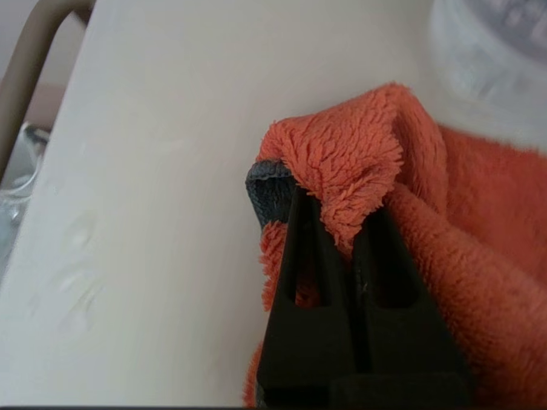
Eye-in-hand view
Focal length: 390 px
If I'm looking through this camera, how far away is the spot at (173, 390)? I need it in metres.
0.128 m
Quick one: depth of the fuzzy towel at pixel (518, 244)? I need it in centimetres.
11.9 cm
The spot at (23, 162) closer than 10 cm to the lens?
no
